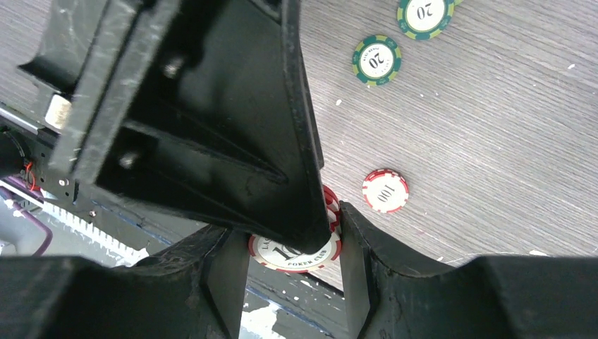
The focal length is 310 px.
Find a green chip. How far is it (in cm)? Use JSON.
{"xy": [376, 56], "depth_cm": 25.0}
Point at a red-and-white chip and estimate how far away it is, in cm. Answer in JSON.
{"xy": [385, 187], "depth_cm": 28.2}
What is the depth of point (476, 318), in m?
0.04
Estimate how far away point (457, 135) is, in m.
0.26
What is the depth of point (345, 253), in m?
0.12
